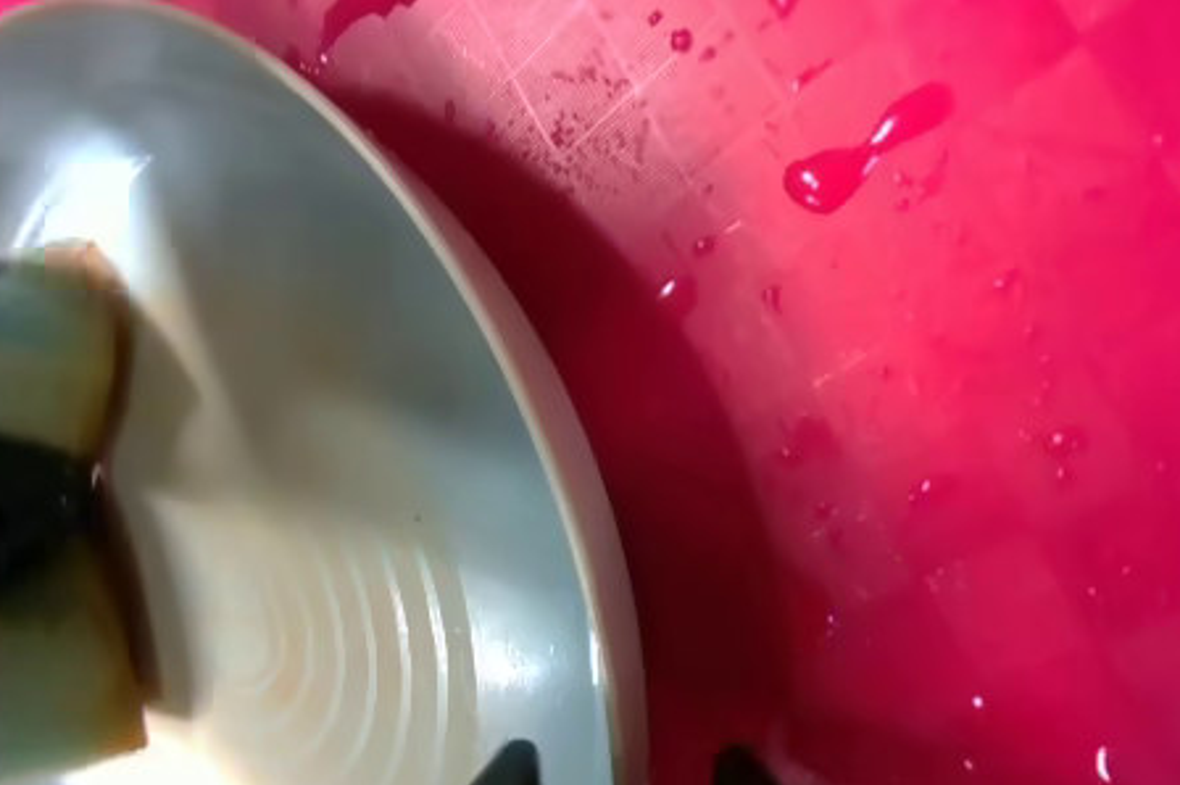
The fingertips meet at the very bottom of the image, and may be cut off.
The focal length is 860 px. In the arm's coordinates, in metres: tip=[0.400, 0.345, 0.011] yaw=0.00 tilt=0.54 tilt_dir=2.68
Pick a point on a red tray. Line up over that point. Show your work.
Red tray: pixel (960, 385)
Where the gripper would land: (661, 742)
Gap right in the image ≈ 0.030 m
Gap up in the image ≈ 0.044 m
Image right, in the arm's axes = (cos(yaw), sin(yaw)) = (cos(0.00), sin(0.00)) = (1.000, 0.000)
Image up, in the arm's axes = (-sin(yaw), cos(yaw)) = (0.000, 1.000)
Move = gap right × image right + gap up × image up = 0.030 × (1.000, 0.000) + 0.044 × (0.000, 1.000) = (0.030, 0.044) m
Goal = tip + move = (0.400, 0.345) + (0.030, 0.044) = (0.430, 0.389) m
Length of the move = √(0.030² + 0.044²) = 0.053 m
Lined up to begin with (within 0.02 m)? 0.053 ≥ 0.02, so no
